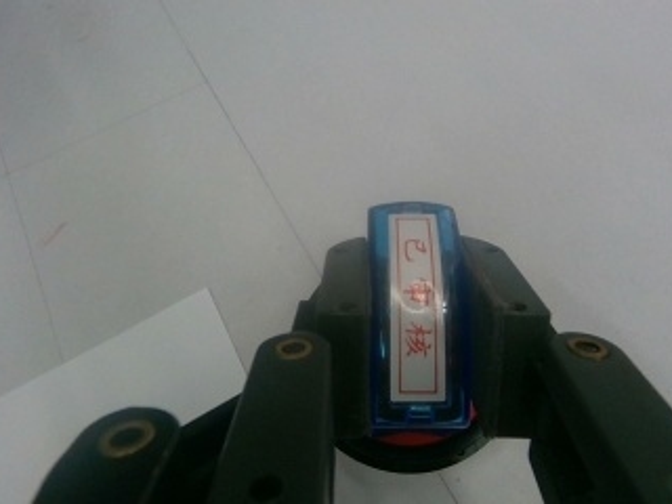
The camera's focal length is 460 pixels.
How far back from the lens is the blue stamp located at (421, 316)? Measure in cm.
8.9 cm

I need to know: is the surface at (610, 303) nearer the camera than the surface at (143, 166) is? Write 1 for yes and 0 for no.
1

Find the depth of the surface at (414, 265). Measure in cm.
9.3 cm

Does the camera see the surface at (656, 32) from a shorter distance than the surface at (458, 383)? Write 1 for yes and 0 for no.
0

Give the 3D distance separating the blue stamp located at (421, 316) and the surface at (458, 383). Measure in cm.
1.5 cm

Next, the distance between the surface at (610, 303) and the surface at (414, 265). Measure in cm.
9.5 cm

